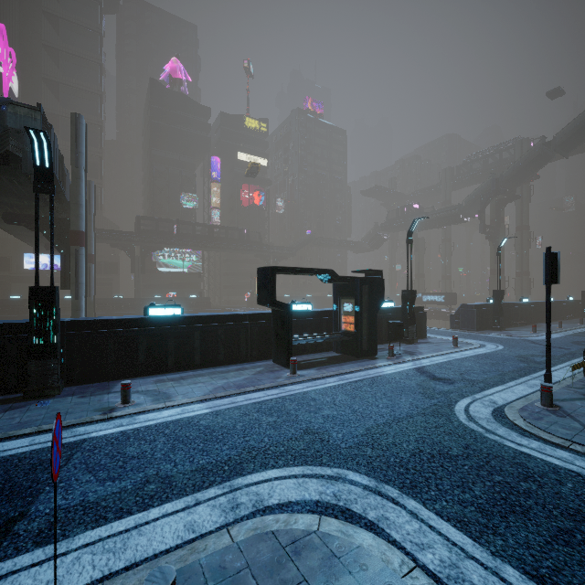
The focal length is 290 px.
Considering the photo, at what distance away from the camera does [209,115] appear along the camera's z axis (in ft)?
208

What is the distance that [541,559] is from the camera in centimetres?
314

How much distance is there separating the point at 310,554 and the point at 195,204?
64.2 meters

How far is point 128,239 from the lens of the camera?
46.9 m

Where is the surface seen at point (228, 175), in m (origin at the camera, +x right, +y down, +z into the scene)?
(-14.99, -27.71, 69.00)

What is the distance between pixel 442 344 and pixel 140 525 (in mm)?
16247

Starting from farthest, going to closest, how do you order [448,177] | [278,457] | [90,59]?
[448,177], [90,59], [278,457]

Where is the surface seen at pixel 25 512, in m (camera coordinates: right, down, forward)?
(-3.49, 2.87, 3.81)

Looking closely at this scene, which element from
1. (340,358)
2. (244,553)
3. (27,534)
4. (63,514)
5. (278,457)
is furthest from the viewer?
(340,358)

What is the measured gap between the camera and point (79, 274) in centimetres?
2006

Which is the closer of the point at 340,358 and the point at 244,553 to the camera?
the point at 244,553

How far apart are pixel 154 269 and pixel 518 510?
2499 inches

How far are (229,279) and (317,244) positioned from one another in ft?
71.4

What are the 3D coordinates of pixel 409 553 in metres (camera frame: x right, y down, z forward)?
(1.29, 2.90, 3.25)

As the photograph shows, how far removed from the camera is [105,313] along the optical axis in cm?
4450

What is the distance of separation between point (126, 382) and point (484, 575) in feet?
24.8

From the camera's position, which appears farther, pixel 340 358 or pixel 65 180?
pixel 65 180

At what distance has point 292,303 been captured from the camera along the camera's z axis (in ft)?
43.7

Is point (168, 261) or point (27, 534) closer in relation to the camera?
point (27, 534)

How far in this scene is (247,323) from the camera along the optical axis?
12.0m

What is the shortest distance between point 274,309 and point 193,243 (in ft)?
147

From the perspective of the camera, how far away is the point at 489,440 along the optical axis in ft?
18.6

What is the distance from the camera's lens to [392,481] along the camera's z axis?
4441 millimetres
